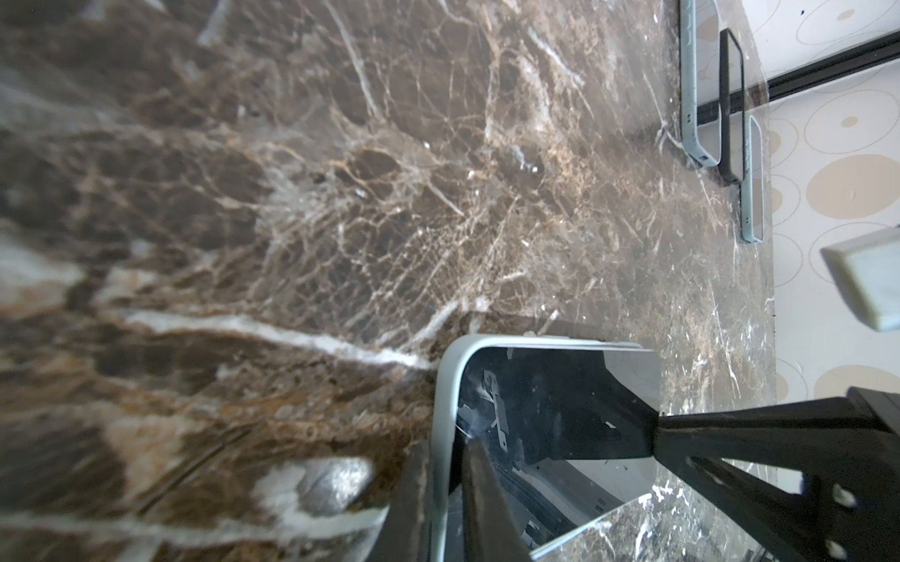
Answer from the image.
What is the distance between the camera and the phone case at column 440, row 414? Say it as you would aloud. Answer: ten centimetres
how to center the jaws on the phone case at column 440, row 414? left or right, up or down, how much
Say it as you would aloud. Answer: zero centimetres to the left / one centimetre up
